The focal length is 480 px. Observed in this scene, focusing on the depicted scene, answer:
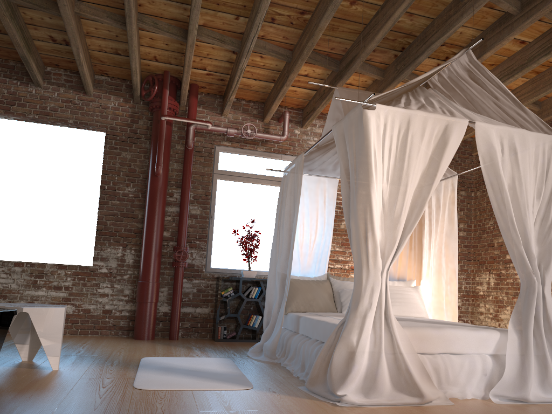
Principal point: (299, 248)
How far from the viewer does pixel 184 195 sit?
6205 mm

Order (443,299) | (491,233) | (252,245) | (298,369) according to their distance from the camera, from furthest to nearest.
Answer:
(491,233), (252,245), (443,299), (298,369)

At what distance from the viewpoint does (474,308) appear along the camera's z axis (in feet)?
24.7

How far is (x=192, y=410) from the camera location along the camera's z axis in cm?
276

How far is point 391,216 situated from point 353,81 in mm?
3280

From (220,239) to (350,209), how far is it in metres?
3.46

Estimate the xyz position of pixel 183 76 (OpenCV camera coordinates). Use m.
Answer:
(-1.39, -2.02, 5.61)

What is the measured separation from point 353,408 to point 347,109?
8.34ft

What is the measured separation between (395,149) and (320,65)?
99.6 inches

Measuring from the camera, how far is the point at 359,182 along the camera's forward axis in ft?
11.2

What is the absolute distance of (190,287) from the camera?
6388 millimetres

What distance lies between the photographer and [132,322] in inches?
242

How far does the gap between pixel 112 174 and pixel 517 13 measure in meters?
4.95

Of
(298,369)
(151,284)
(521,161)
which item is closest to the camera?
(521,161)

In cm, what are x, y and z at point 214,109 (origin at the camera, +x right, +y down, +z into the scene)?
(-120, -193, 664)

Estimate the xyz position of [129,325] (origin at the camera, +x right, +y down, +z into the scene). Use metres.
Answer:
(-2.19, 1.00, 6.14)

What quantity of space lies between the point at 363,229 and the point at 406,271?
272 centimetres

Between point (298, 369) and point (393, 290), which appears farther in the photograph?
point (393, 290)

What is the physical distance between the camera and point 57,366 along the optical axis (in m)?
3.72

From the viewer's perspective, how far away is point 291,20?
4887 mm

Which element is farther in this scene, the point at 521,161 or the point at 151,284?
the point at 151,284

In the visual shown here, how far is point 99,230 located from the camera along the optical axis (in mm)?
6116

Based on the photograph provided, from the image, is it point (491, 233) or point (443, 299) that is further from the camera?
point (491, 233)
